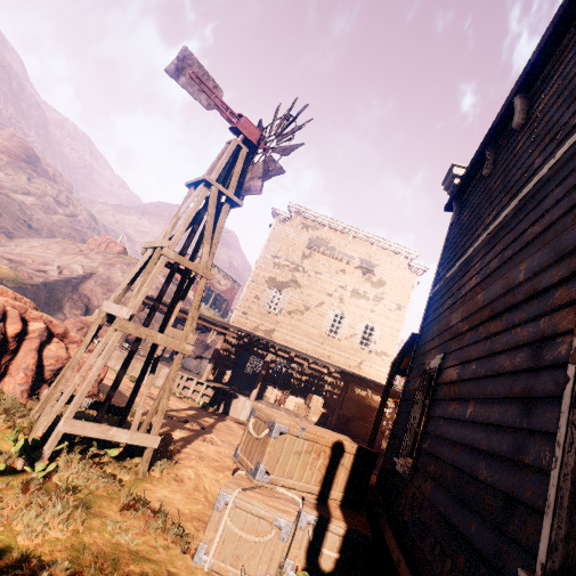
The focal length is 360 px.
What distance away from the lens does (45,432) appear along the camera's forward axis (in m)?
6.08

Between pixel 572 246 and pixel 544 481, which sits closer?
pixel 544 481

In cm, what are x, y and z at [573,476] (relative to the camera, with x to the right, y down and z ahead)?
(148, 97, 183)

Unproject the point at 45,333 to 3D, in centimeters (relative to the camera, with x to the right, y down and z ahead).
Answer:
(-528, 98, 836)

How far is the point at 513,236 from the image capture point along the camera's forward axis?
3760mm

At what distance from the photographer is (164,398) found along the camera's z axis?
6.69 m

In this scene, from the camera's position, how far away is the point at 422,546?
11.6 ft

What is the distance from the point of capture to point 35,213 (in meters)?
62.6

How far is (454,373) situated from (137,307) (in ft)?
16.7

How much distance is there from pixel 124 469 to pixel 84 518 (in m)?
1.97

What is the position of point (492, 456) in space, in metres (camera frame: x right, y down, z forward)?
(1.58, 1.29, 2.74)

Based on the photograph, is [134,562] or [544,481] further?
[134,562]

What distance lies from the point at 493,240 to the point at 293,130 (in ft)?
16.4

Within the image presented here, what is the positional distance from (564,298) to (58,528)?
5.37 meters

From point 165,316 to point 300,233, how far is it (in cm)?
1656

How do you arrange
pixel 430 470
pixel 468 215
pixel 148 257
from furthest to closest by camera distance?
pixel 148 257 → pixel 468 215 → pixel 430 470

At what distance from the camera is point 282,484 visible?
5307 mm

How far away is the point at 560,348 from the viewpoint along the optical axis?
7.43 ft

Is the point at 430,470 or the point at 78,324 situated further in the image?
the point at 78,324

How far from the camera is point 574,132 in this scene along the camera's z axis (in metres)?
3.07

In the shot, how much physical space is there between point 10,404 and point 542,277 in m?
7.75

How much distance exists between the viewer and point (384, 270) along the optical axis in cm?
2318

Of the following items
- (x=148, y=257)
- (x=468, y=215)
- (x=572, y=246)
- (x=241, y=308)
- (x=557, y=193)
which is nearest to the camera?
(x=572, y=246)
